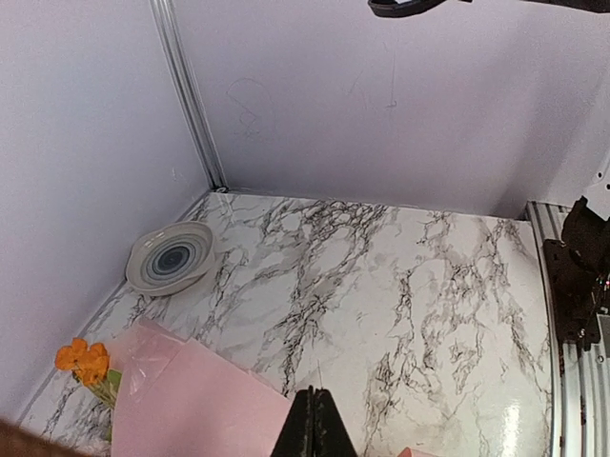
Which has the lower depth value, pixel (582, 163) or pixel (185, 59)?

Of pixel (582, 163) and pixel (185, 59), the camera is closer to pixel (582, 163).

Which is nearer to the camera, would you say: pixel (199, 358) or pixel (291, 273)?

Of pixel (199, 358) and pixel (291, 273), nearest the camera position is pixel (199, 358).

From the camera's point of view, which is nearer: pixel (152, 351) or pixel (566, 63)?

Depth-wise, of pixel (152, 351) and pixel (566, 63), the nearer is pixel (152, 351).

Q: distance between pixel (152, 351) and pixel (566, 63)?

Pixel (152, 351) and pixel (566, 63) are 26.6 inches apart.

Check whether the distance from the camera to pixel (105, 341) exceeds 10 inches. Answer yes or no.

yes

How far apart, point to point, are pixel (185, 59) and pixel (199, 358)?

The 3D distance between pixel (185, 59) and pixel (199, 358) comes to 25.2 inches.

